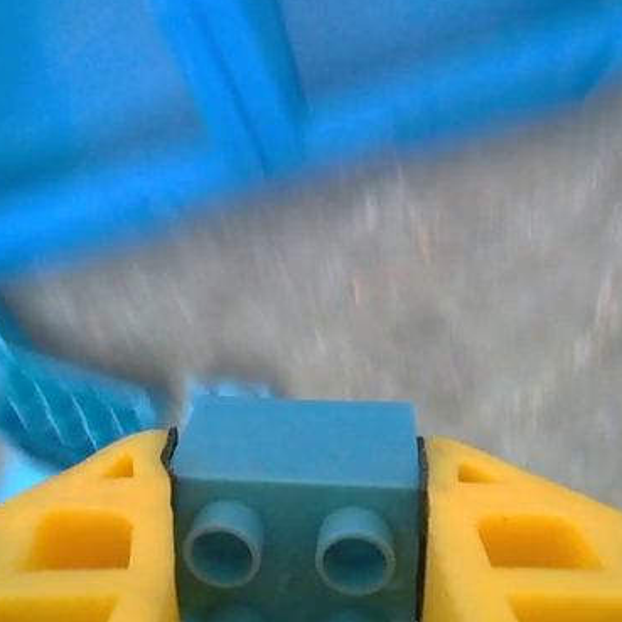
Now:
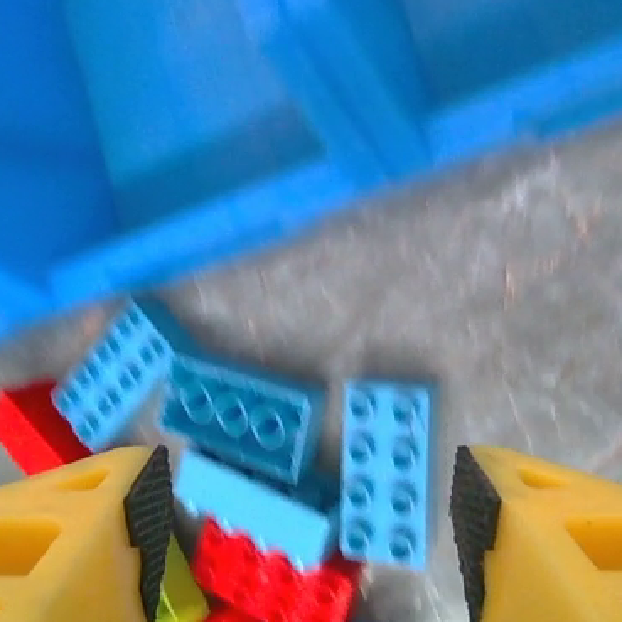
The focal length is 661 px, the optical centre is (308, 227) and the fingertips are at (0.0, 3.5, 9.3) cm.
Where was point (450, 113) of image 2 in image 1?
[323, 112]
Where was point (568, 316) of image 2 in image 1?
[407, 325]
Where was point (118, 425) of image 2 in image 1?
out of view
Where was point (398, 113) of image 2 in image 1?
[278, 104]
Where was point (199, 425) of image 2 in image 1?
[32, 431]
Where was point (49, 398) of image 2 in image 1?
out of view
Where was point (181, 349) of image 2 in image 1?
[20, 350]
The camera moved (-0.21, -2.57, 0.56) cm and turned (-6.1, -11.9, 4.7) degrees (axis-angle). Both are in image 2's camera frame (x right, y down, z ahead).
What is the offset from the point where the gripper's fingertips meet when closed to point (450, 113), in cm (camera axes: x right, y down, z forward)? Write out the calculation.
In image 1: (323, 112)
Lens distortion: small
Corrected for the turn = (323, 112) rotated by (6.1, 11.9, -4.7) degrees = (452, 27)
Parallax in y = 27 - 113 = -86 px
Pixels from centre = 27 - 227 = -200 px
Depth = (focal length * move down - pixels from centre * move ahead) / parallax = (661 * (-2.57) - (-200) * 0.56) / (-86) = (-1698.77 - (-112)) / (-86) = -1586.77 / (-86) = 18.5 cm
Right of the camera = (x - centre x) * depth / focal length = (450 - 308) * 18.5 / 661 = 4.0 cm
Down from the camera = (y - centre y) * depth / focal length = (113 - 227) * 18.5 / 661 = -3.2 cm
From the fingertips = (right, down, depth) - fingertips = (4.0, -3.2, 18.5) - (0.0, 3.5, 9.3) = (4.0, -6.7, 9.2) cm
Would closing now pinch that exact spot? no
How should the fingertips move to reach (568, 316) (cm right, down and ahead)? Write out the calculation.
In image 1: (407, 325)
Lens distortion: small
Corrected for the turn = (407, 325) rotated by (6.1, 11.9, -4.7) degrees = (558, 243)
Parallax in y = 243 - 316 = -73 px
Pixels from centre = 243 - 227 = 16 px
Depth = (focal length * move down - pixels from centre * move ahead) / parallax = (661 * (-2.57) - 16 * 0.56) / (-73) = (-1698.77 - 8.96) / (-73) = -1707.73 / (-73) = 23.4 cm
Right of the camera = (x - centre x) * depth / focal length = (568 - 308) * 23.4 / 661 = 9.2 cm
Down from the camera = (y - centre y) * depth / focal length = (316 - 227) * 23.4 / 661 = 3.2 cm
From the fingertips = (right, down, depth) - fingertips = (9.2, 3.2, 23.4) - (0.0, 3.5, 9.3) = (9.2, -0.3, 14.1) cm
Would closing now pinch that exact spot? no
